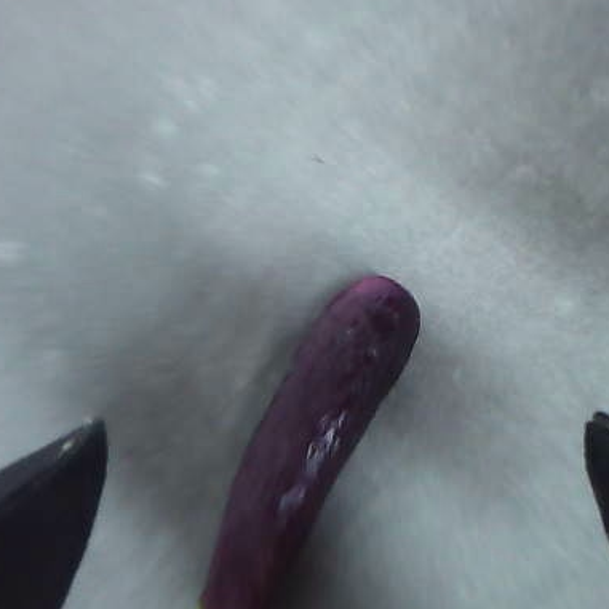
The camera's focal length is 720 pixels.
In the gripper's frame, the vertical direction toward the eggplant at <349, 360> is down.
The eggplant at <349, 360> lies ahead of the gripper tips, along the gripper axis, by 148 millimetres.
